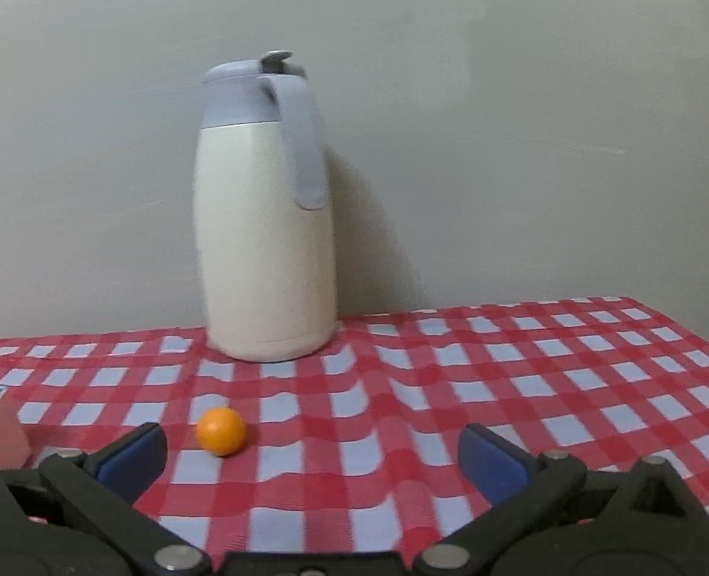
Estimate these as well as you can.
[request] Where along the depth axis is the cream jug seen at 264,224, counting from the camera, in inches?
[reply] 14 in
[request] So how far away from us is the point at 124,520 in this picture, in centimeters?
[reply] 6 cm
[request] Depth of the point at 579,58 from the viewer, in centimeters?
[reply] 48 cm
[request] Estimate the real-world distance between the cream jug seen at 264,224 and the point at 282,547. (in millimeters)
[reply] 246 mm
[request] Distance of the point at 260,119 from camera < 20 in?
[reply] Yes
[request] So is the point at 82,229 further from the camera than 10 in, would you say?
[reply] Yes
